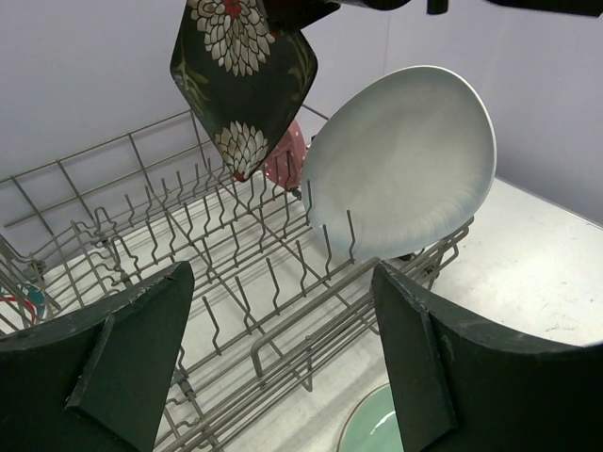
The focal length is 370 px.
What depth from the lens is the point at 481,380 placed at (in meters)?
0.06

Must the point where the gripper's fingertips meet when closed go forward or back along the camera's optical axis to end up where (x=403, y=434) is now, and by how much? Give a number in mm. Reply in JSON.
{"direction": "back", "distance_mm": 43}

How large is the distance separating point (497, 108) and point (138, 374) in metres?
0.77

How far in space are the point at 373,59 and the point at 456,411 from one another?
861 millimetres

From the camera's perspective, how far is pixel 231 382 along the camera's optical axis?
446mm

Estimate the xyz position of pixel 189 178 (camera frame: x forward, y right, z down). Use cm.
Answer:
(69.2, -19.6, -9.6)

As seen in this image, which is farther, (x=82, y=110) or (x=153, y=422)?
(x=82, y=110)

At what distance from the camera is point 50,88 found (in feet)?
1.59

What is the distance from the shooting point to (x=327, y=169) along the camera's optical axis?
1.713 feet

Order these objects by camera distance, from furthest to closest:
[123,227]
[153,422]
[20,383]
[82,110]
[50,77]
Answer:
[123,227] → [82,110] → [50,77] → [153,422] → [20,383]

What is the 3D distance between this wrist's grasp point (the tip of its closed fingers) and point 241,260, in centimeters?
42.2

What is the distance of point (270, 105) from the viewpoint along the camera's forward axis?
0.38 m

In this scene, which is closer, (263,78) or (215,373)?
(263,78)

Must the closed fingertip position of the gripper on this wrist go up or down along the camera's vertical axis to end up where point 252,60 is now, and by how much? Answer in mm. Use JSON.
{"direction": "up", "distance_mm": 193}

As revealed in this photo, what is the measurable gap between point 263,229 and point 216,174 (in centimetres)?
18.6

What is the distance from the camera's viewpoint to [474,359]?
63mm

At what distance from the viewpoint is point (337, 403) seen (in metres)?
0.43

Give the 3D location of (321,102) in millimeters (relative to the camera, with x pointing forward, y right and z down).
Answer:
(792, 59, -273)

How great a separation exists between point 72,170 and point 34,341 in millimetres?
577

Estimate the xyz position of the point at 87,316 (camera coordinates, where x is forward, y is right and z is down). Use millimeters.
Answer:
(89, -50, 21)

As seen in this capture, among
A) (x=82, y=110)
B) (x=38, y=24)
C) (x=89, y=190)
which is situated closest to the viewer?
(x=38, y=24)

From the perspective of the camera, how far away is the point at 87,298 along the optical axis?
53.7 centimetres

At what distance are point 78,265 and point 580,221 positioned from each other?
82.0 cm

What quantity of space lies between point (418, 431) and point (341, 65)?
784 millimetres

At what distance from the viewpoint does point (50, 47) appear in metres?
0.46

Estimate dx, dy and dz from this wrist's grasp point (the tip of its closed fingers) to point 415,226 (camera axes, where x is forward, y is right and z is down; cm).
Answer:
(27.9, 14.6, -2.0)

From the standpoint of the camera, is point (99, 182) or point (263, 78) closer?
point (263, 78)
